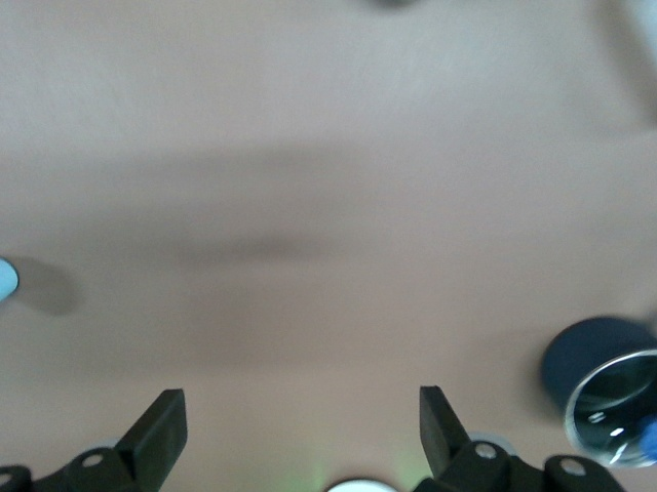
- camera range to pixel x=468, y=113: 445 millimetres.
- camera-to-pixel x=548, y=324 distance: 529 millimetres.
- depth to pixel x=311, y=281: 525 millimetres.
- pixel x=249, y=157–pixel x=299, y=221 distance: 98 millimetres.
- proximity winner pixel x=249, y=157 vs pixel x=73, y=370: Pixel x=249, y=157.
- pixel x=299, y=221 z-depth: 498 millimetres.
